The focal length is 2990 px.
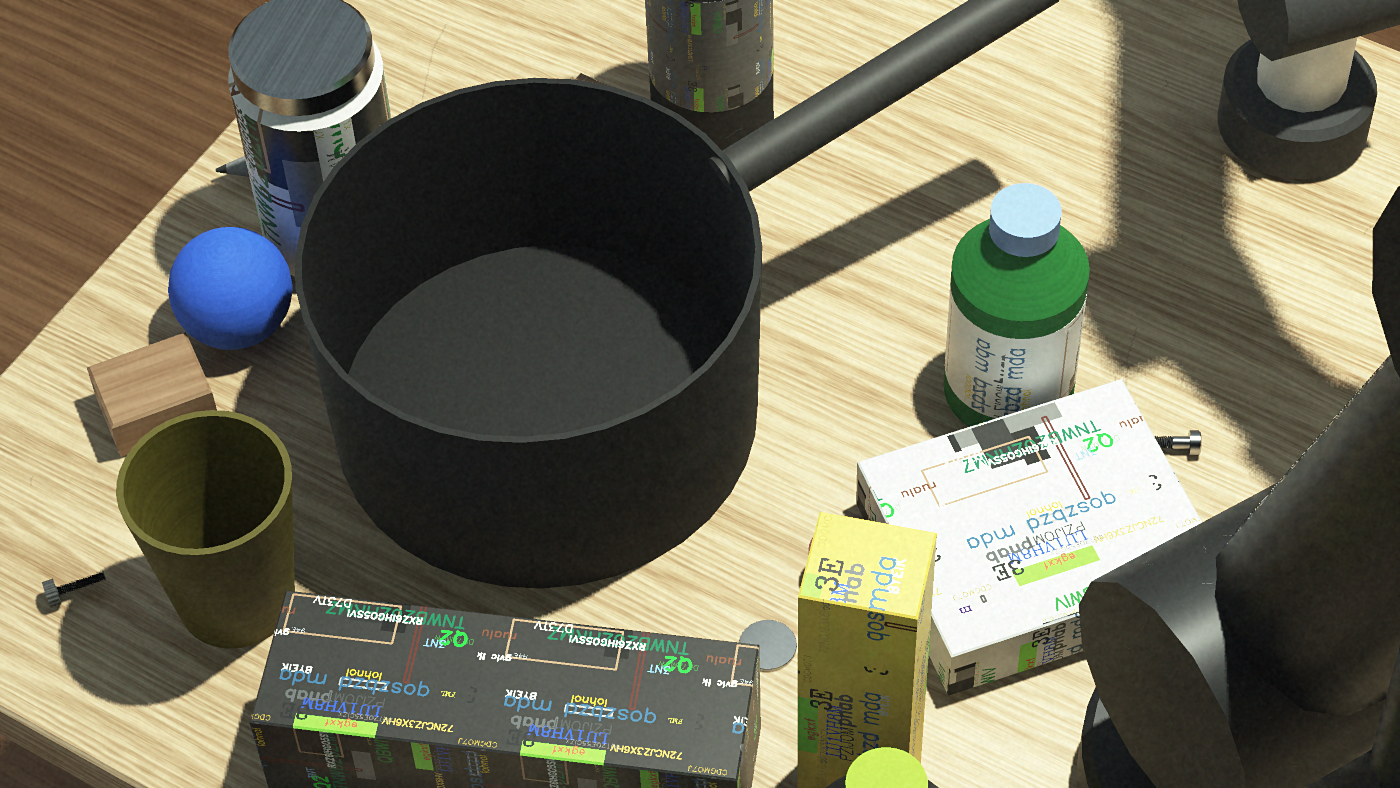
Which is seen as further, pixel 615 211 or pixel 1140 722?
pixel 615 211

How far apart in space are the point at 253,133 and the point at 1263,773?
1.761ft

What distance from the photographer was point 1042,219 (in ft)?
4.150

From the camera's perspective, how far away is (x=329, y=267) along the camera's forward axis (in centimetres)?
132.5

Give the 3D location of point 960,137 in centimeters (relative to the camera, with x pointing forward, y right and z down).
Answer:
(146.0, 12.7, -12.5)

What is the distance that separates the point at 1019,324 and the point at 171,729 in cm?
40.2

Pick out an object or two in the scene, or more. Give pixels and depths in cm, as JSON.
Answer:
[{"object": "jar", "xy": [301, 103], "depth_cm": 131.0}, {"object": "box", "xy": [498, 702], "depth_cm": 119.8}]

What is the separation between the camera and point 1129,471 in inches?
51.19

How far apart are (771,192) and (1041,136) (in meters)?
0.136

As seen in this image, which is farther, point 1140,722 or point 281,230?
point 281,230

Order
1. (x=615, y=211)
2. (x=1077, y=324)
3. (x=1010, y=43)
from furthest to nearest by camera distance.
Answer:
(x=1010, y=43) > (x=615, y=211) > (x=1077, y=324)

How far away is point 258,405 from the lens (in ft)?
4.508

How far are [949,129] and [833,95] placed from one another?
165mm

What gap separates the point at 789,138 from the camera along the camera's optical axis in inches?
51.42

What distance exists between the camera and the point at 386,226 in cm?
136.2

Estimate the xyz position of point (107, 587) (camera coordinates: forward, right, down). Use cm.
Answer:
(131.7, -26.1, 8.5)

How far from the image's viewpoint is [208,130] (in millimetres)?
2427

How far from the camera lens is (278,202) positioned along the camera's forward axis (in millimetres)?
1367
